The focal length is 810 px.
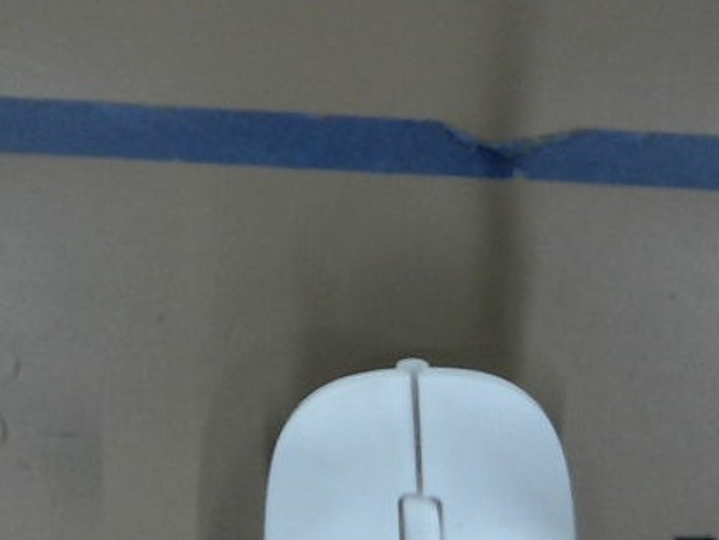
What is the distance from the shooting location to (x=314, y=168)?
14.8 cm

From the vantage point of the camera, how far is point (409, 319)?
156 mm

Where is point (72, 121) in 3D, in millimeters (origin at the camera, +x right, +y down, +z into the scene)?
(-51, -27, 145)

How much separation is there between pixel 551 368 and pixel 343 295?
0.04 metres

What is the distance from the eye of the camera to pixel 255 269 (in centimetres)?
15.3

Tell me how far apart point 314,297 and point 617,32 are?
0.07m

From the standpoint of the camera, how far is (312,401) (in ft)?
0.48

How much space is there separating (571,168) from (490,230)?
0.02 metres

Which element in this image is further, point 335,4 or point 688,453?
point 688,453

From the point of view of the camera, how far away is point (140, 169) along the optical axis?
0.15 meters

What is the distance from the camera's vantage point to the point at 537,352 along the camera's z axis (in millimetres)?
158

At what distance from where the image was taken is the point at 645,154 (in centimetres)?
14.7

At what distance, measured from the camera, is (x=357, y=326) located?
156 millimetres

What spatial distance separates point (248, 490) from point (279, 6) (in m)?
0.10

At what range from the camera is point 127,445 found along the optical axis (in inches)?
6.41

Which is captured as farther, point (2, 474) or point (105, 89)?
point (2, 474)

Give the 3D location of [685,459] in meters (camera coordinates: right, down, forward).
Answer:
(0.066, 0.038, 0.164)

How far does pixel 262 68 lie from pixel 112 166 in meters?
0.03

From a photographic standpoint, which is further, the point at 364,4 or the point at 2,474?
the point at 2,474

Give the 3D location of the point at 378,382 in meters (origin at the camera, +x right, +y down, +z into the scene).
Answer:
(0.003, 0.020, 0.146)

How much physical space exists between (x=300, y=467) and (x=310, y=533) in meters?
0.01
